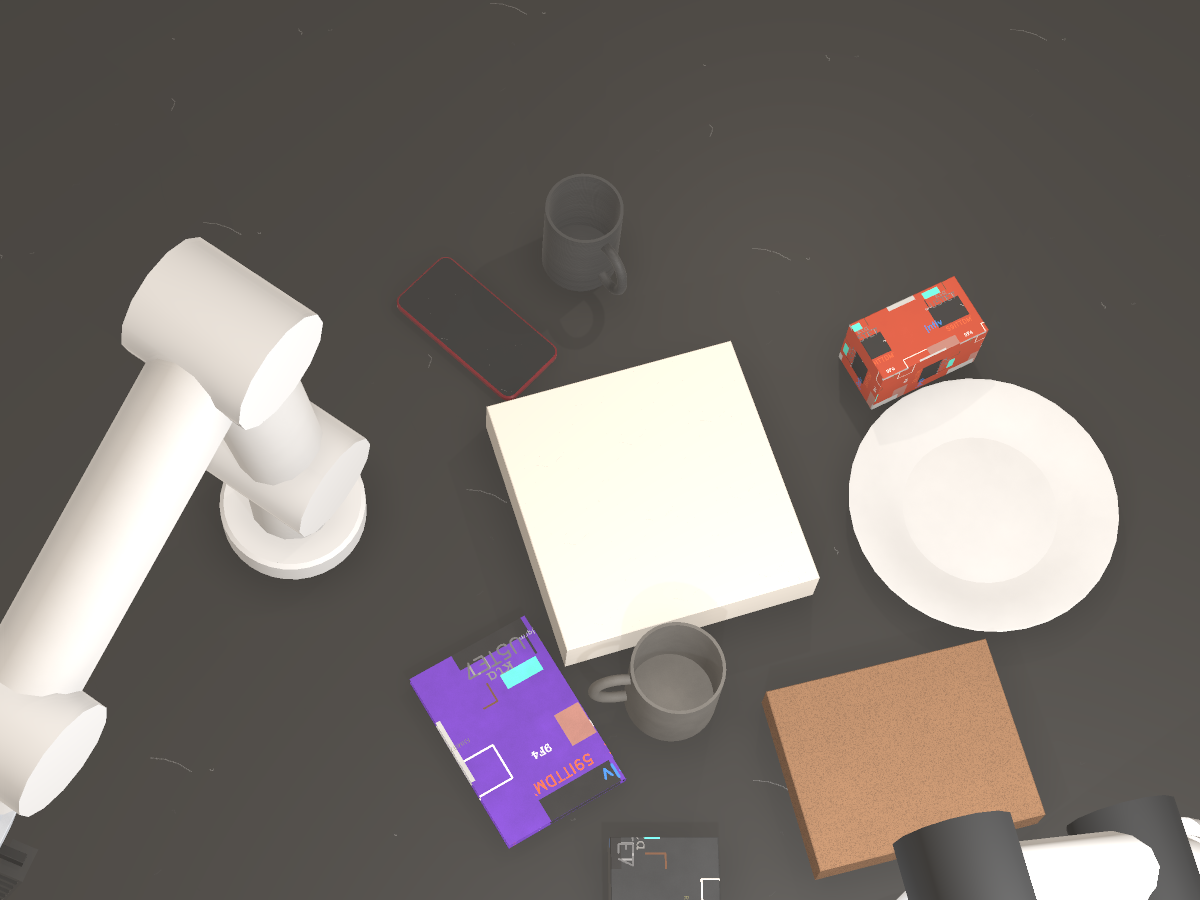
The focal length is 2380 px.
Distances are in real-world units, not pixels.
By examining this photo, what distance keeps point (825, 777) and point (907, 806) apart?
7.8 cm

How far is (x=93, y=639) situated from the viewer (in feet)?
5.993

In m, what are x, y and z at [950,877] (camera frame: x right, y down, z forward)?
(0.239, 0.291, 1.624)

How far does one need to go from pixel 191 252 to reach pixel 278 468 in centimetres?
29.7

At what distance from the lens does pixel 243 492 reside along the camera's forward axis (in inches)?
83.65

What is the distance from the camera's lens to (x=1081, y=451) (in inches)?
91.79

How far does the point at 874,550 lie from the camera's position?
227.8cm

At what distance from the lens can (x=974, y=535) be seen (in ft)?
7.564

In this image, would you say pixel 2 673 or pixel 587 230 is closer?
pixel 2 673

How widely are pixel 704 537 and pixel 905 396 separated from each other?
262 mm

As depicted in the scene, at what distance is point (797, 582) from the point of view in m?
2.228

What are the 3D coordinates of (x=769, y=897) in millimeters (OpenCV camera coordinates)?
(154, 406, 2161)

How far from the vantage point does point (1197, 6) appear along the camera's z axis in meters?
2.564

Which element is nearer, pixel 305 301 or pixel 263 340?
pixel 263 340

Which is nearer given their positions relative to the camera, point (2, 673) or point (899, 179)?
point (2, 673)

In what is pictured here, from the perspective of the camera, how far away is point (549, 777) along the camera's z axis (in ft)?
7.156

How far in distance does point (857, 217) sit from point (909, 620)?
436 mm
